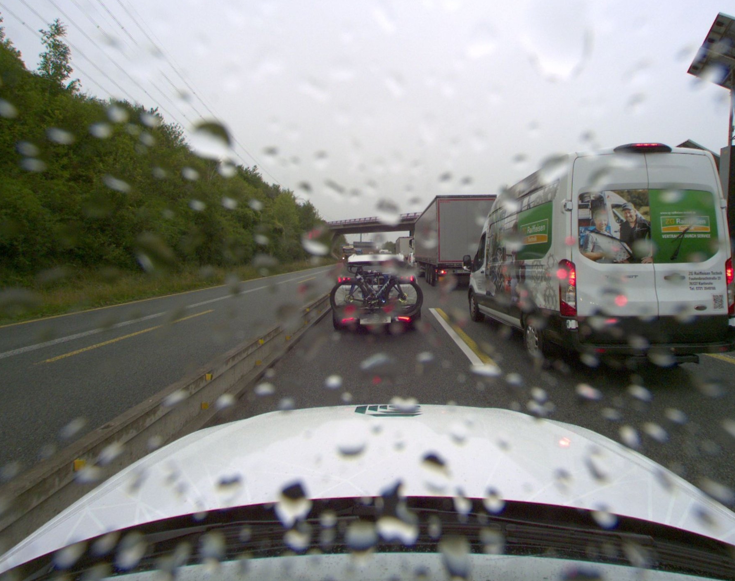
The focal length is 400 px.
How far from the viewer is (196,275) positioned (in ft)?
81.0

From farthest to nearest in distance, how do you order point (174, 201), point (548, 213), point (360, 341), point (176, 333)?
point (174, 201), point (176, 333), point (360, 341), point (548, 213)

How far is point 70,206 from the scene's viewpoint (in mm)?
17691

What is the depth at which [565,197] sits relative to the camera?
4.40 m

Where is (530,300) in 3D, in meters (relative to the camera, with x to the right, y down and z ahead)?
(2.23, 0.12, 5.36)

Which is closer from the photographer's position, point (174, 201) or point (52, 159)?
point (52, 159)

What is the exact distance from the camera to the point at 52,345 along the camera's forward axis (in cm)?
737

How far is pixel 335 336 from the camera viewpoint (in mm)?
7135

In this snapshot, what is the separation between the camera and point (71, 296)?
14.5 m

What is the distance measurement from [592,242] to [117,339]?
8.08m

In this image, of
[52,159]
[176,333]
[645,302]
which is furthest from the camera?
[52,159]

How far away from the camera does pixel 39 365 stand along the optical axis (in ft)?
19.7

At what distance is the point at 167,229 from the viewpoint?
22.4 metres

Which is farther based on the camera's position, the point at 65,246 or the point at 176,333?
the point at 65,246

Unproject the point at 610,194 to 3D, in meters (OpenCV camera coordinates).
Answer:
(2.74, -1.06, 4.30)

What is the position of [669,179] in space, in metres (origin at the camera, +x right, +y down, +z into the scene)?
(3.39, -1.22, 4.25)

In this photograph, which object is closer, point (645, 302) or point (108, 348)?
point (645, 302)

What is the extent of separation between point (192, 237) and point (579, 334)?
1125 inches

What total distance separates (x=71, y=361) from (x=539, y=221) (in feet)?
23.0

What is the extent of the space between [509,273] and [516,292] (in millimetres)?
444

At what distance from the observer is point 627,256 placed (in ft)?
14.1

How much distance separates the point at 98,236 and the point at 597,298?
2035cm

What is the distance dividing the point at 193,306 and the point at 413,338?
853cm
